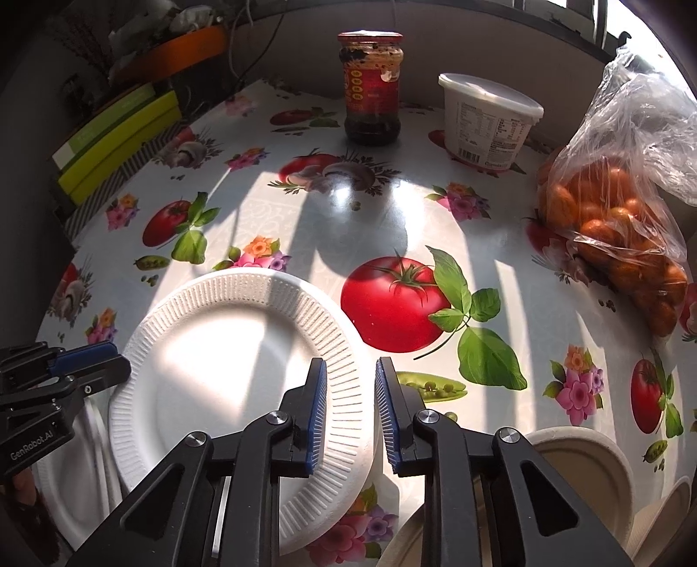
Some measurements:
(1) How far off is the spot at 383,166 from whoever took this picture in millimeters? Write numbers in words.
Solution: two hundred forty-four millimetres
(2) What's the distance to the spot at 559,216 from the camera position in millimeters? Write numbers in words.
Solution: one hundred seventy-one millimetres
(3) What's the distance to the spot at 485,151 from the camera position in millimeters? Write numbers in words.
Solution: two hundred twenty-one millimetres
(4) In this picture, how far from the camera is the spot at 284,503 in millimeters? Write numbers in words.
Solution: ninety-seven millimetres
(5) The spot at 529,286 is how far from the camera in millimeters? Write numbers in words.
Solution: one hundred sixty-three millimetres
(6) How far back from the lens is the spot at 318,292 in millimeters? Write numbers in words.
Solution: one hundred fifty-three millimetres
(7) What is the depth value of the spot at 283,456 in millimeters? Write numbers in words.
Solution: sixty-four millimetres
